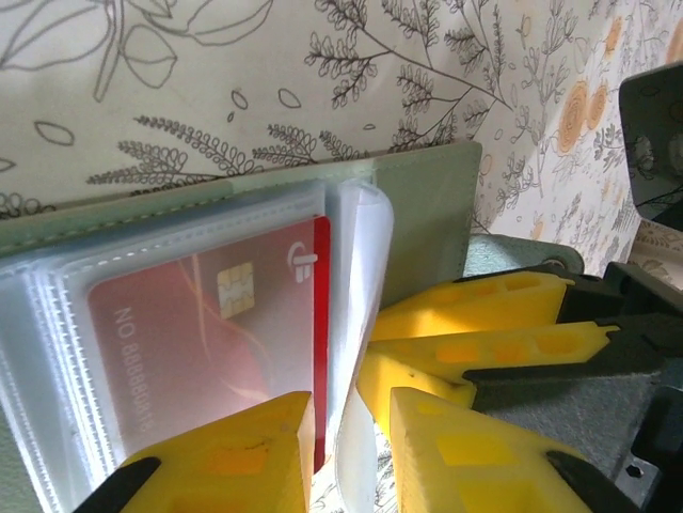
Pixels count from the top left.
1. How far from the spot at 27,136 is the spot at 465,201?
1: 0.207 metres 2: 0.135 metres 3: 0.315 metres 4: 0.481 metres
2
2. I'm wondering how far the spot at 359,422 is from the spot at 92,377.
1: 0.166 metres 2: 0.298 metres 3: 0.093 metres 4: 0.533 metres
3
3. distance from camera to the spot at 92,377?
1: 0.153 metres 2: 0.075 metres 3: 0.313 metres 4: 0.638 metres
2
4. Please compare the spot at 465,201 and the spot at 27,136 and say which is nearer to the camera.
1: the spot at 465,201 2: the spot at 27,136
2
